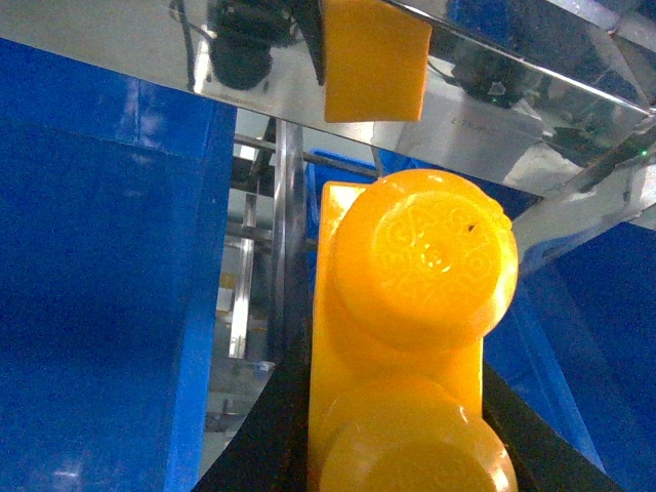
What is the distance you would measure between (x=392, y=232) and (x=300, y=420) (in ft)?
0.12

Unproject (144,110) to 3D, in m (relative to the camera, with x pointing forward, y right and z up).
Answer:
(0.500, -0.234, 0.176)

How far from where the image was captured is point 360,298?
6.0 cm

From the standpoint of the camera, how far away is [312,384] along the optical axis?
0.229 ft

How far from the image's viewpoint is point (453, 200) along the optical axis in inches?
2.48

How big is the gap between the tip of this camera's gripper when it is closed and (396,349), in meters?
0.03

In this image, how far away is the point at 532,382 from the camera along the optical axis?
0.36 meters

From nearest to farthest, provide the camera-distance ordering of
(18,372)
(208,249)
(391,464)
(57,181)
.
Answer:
(391,464)
(208,249)
(18,372)
(57,181)

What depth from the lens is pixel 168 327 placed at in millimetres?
408

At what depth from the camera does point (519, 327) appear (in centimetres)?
39.2

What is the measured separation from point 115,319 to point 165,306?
4.6cm

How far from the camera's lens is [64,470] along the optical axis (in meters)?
0.32

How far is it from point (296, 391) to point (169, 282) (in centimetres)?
40.5

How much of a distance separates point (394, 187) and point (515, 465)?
0.05 m

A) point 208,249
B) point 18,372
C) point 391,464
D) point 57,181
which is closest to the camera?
point 391,464

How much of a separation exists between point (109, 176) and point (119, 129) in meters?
0.07

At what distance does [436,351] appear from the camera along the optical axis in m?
0.06

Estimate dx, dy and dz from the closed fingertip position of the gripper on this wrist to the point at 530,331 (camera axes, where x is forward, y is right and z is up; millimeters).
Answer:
(281, 170, -49)

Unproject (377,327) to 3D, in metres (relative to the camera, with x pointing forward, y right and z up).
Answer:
(0.061, 0.006, -0.011)

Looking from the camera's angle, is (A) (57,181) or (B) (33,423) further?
(A) (57,181)

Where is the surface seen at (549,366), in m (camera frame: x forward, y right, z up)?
(0.362, 0.187, -0.099)

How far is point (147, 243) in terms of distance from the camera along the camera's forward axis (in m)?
0.45

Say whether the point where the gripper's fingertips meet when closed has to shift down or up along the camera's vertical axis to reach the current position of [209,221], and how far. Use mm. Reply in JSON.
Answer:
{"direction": "up", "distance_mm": 47}

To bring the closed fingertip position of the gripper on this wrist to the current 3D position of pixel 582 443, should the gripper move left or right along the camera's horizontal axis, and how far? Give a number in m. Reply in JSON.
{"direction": "right", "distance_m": 0.185}

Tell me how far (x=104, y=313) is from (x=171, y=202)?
15.7cm

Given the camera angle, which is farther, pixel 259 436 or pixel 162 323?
pixel 162 323

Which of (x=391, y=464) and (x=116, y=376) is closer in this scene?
(x=391, y=464)
